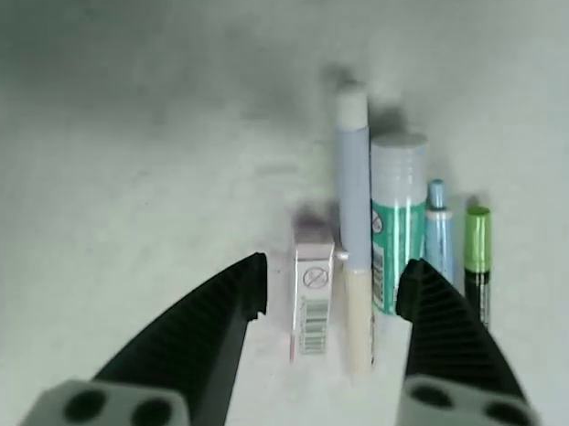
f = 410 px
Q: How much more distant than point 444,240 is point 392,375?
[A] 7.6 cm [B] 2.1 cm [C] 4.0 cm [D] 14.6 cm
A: C
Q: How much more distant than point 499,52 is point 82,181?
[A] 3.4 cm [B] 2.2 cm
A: B
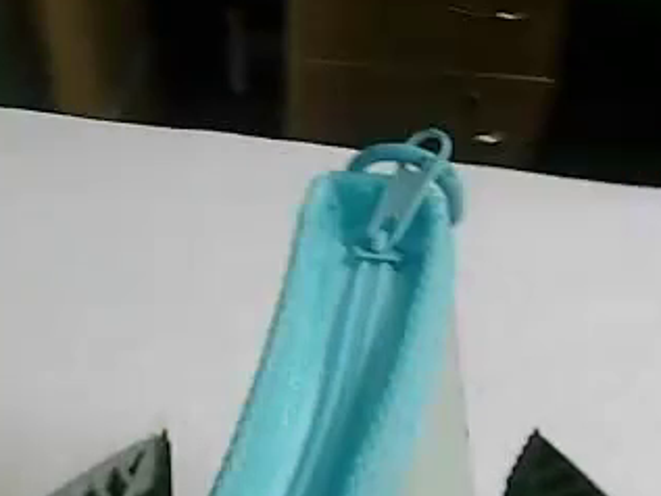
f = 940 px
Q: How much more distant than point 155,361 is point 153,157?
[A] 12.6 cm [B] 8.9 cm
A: A
